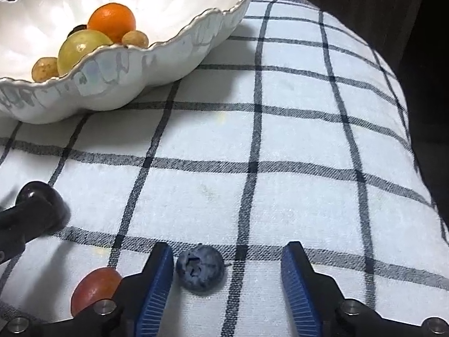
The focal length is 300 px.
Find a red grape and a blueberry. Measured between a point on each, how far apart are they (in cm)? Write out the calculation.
Red grape: pixel (95, 288), depth ≈ 11.2 cm
Blueberry: pixel (200, 268), depth ≈ 11.9 cm
Difference in the image plane ≈ 4.5 cm
Depth difference = 11.9 − 11.2 = 0.7 cm
Straight-line distance = √(difference in the image plane² + depth difference²) = √(4.5² + 0.7²) = 4.6 cm
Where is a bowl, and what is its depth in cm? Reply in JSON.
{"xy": [105, 84], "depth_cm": 14.8}
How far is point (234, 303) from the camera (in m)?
0.121
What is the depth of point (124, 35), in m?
0.228
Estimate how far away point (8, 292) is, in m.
0.116
